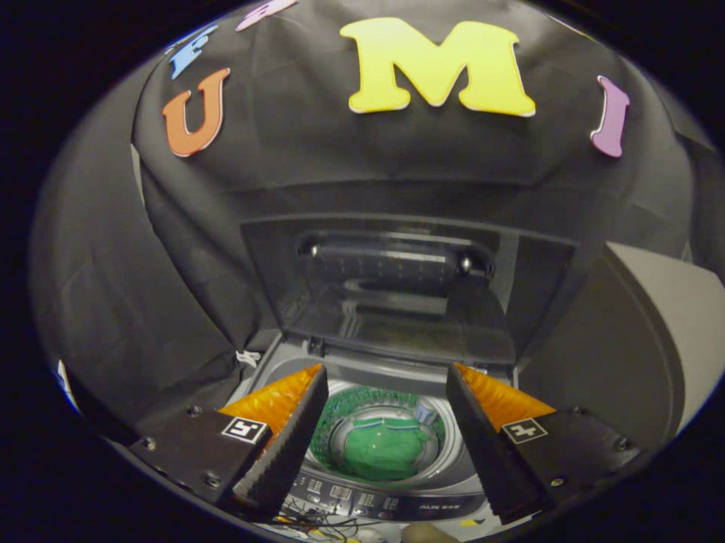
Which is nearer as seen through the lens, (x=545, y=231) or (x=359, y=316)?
(x=359, y=316)

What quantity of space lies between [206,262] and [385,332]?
2.581 ft

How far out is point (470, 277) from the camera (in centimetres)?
21.8

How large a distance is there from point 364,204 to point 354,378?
408mm

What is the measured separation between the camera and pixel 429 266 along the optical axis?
0.714ft

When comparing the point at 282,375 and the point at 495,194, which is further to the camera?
the point at 495,194

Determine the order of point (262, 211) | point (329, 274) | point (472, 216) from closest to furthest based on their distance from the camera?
point (329, 274) → point (472, 216) → point (262, 211)

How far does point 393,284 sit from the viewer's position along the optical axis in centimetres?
24.8

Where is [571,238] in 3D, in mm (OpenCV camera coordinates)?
(530, -102, 447)

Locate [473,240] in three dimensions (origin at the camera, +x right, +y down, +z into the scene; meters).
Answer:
(0.097, -0.031, 0.196)

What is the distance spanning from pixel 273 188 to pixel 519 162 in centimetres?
57.6

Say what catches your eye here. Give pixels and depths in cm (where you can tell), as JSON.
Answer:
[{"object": "washing machine", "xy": [385, 483]}, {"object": "green garment", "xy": [384, 451]}, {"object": "long handle", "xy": [388, 260], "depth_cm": 22.5}, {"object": "lid", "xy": [399, 302], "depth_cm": 26.4}, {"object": "grey curved panel", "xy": [671, 332]}]

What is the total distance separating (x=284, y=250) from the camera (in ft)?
0.88

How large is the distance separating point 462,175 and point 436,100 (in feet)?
0.63

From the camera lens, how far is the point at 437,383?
0.29 metres

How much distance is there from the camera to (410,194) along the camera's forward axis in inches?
19.34

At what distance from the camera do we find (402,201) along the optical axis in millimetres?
506

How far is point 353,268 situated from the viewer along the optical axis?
247 mm
